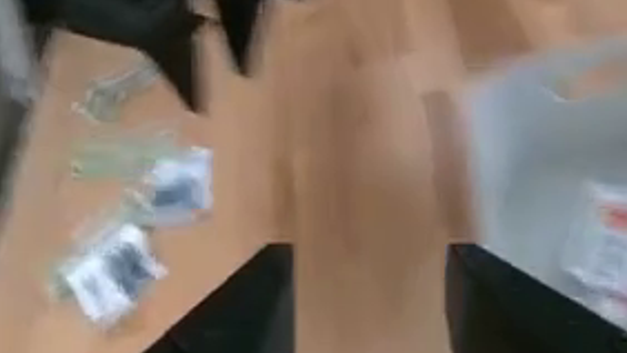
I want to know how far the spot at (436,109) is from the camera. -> roughly 45.0cm
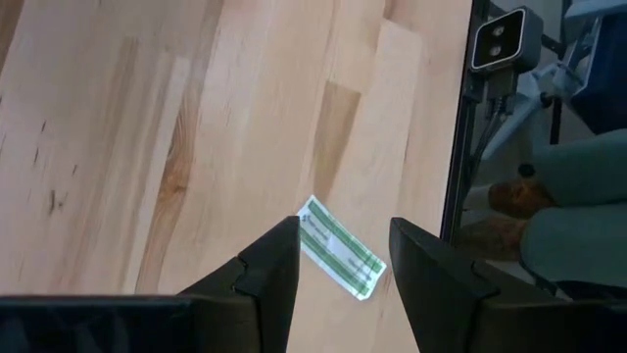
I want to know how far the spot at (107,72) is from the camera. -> roughly 18.4cm
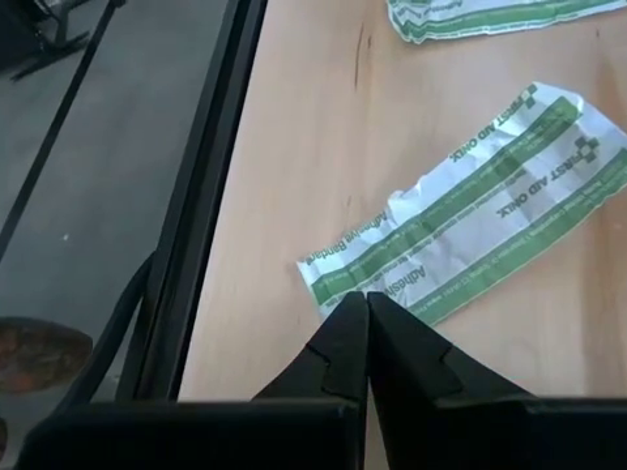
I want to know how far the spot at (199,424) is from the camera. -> roughly 3.5cm
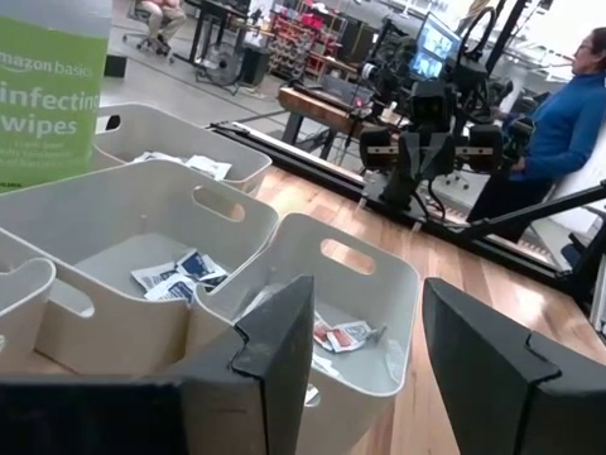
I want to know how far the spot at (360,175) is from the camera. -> roughly 83.7cm
